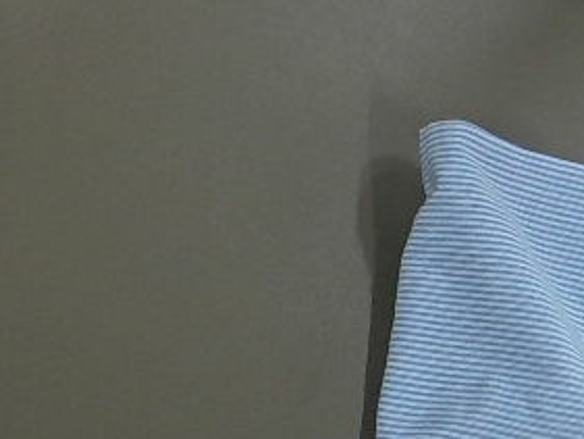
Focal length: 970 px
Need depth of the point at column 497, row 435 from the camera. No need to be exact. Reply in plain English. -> That's 370mm.
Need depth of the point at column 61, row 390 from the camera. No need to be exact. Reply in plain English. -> That's 316mm.
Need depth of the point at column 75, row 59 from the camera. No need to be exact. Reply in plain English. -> That's 353mm.
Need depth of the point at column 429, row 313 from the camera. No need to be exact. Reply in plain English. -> That's 375mm.
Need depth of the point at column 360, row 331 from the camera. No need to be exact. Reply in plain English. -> That's 366mm.
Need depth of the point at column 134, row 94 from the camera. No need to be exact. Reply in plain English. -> That's 358mm.
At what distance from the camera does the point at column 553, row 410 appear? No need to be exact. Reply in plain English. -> Maybe 375mm.
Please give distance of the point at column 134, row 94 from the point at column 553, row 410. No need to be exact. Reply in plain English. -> About 196mm, straight-line.
